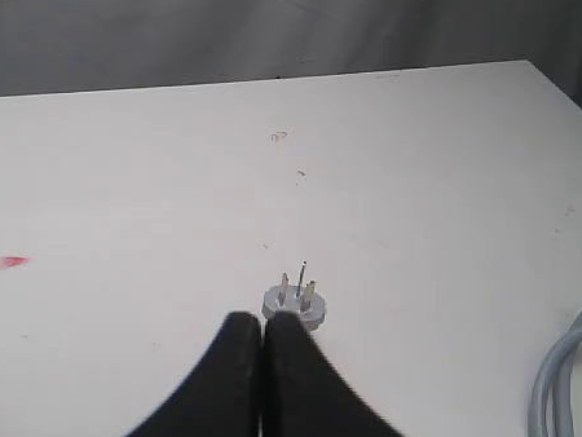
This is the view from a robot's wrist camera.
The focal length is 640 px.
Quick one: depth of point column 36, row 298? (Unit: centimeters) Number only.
40.6

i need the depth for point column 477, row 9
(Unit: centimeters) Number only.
97.6

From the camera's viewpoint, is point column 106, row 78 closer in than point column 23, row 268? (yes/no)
no

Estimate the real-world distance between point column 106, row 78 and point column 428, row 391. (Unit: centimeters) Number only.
77.3

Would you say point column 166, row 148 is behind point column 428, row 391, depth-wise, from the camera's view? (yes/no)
yes

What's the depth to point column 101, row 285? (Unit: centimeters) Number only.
41.6

